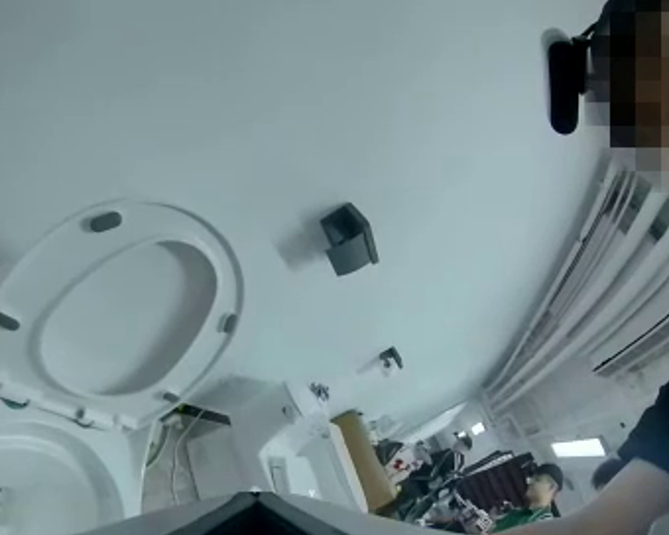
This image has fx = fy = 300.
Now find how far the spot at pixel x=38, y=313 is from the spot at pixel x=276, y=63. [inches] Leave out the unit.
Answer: 25.3
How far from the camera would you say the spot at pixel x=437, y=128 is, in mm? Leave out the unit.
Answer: 947
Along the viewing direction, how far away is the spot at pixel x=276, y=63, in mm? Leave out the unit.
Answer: 588
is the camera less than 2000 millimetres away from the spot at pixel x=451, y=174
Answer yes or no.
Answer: yes
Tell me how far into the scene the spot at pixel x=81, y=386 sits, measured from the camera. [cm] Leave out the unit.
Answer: 34.3
